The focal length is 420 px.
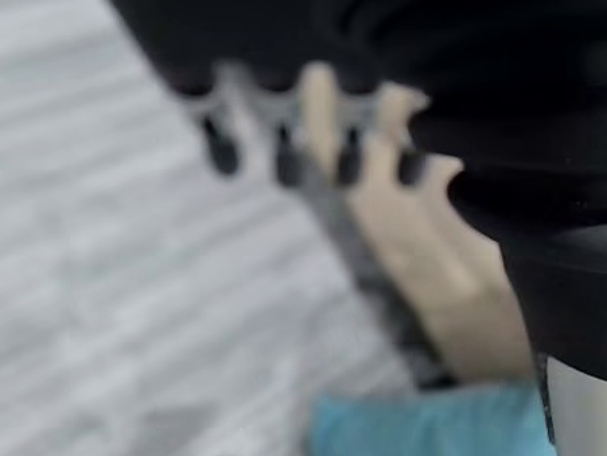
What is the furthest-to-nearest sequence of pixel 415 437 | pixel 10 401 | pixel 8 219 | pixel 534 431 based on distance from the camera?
1. pixel 8 219
2. pixel 10 401
3. pixel 415 437
4. pixel 534 431

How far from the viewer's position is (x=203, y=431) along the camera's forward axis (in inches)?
21.83

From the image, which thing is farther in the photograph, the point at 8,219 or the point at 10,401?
the point at 8,219

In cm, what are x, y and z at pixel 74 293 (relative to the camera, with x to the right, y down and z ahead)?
(-31.0, 9.2, 60.0)

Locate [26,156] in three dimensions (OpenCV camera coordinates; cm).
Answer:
(-40.3, -10.2, 66.4)

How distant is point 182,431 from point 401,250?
396mm

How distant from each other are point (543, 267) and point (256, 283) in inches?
22.52

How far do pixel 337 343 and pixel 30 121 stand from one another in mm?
572

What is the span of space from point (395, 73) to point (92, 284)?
2.029 feet

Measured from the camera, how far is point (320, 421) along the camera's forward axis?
535 millimetres

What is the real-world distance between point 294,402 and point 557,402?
1.585 feet

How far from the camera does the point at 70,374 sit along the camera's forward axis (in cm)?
56.0

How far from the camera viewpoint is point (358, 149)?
18.5 cm

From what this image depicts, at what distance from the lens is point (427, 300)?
609 mm

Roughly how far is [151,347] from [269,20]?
1.887 ft

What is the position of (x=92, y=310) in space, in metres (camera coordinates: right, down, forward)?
(-0.286, 0.113, 0.595)

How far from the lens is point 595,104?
0.206 ft

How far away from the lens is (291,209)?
2.321ft

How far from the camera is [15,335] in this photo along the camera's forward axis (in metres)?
0.569

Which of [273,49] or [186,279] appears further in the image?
[186,279]

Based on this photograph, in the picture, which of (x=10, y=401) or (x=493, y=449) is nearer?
(x=493, y=449)

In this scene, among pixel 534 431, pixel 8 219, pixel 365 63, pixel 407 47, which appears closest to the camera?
pixel 407 47

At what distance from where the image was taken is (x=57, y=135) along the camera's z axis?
686 mm
